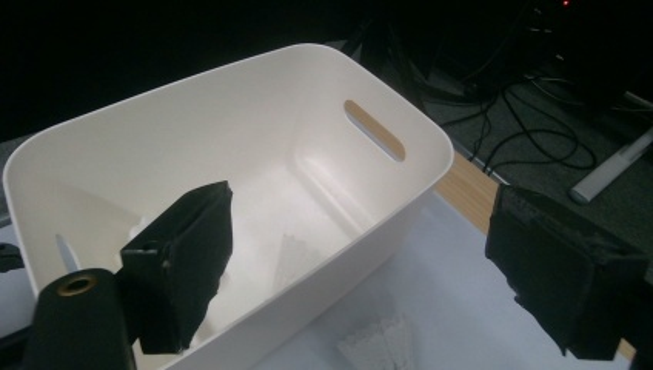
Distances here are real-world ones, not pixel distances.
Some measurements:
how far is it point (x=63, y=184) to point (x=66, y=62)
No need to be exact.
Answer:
97 cm
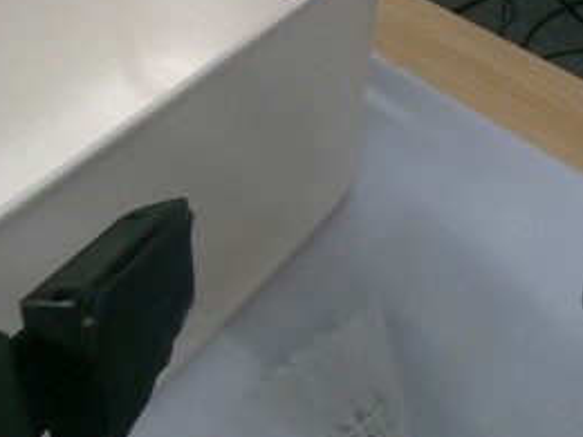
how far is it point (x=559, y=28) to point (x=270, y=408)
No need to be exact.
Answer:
140 cm
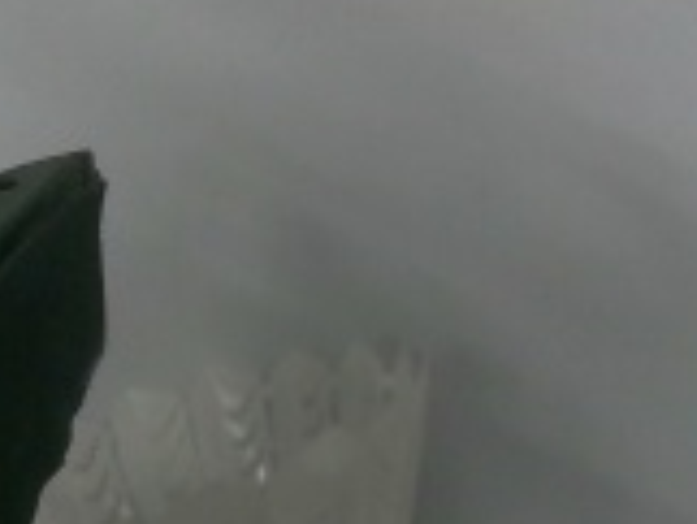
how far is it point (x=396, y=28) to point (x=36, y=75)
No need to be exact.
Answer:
6 cm
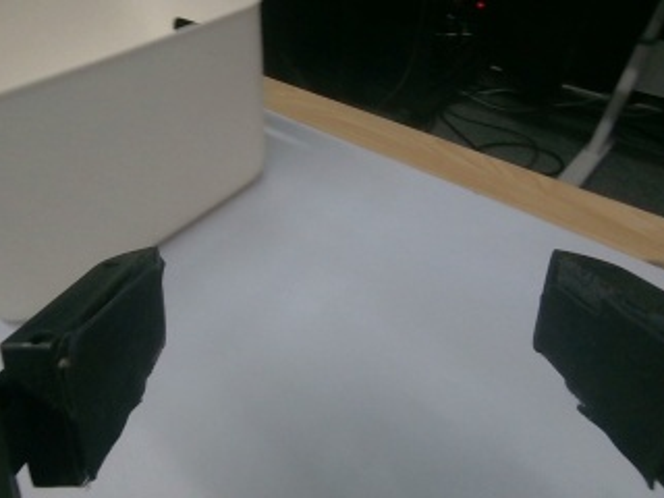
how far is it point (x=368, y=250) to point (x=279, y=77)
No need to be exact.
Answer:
141 cm
